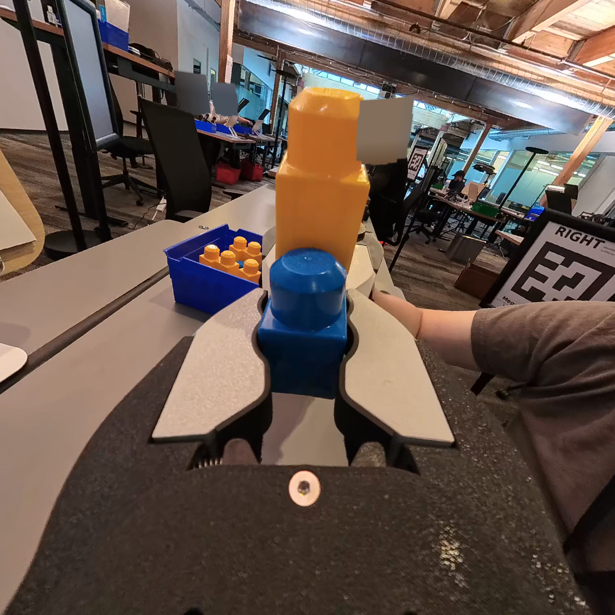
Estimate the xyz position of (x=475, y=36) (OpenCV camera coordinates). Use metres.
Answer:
(2.679, -4.331, 4.122)

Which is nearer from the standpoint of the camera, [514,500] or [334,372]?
[514,500]

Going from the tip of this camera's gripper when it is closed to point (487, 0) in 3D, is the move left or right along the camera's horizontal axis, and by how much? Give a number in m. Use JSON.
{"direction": "right", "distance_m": 2.599}

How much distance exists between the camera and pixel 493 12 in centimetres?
396.6

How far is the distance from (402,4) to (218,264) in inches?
244.68

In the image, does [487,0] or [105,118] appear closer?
[105,118]

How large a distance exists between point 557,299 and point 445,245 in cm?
465.7

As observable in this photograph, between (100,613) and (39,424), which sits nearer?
(100,613)

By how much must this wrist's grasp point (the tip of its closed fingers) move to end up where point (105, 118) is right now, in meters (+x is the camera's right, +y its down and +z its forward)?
(-0.595, -0.552, 0.618)

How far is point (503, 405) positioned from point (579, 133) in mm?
6378

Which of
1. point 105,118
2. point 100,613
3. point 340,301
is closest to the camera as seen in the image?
point 100,613

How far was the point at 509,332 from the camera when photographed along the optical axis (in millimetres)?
374

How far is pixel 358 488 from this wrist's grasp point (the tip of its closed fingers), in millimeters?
104

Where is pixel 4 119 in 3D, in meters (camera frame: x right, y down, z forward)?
(-4.191, -2.600, 3.570)

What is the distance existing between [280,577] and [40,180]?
3.959 m

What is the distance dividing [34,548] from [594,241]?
1007 millimetres

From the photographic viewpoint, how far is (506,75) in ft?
13.941

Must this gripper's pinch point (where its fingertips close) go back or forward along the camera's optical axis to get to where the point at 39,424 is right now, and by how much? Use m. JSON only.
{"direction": "forward", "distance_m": 0.120}

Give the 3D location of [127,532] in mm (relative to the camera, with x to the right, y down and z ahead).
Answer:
(-30, 38, 43)

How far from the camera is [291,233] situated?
0.335 feet

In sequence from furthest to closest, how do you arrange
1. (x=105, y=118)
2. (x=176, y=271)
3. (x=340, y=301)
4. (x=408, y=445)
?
(x=105, y=118) > (x=176, y=271) > (x=340, y=301) > (x=408, y=445)

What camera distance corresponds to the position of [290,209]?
96mm

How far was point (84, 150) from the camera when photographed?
192.6cm

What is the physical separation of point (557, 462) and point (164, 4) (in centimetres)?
813.0

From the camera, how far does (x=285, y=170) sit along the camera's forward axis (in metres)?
0.090

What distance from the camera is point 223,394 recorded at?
0.237ft

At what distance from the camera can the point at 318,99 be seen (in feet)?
0.256
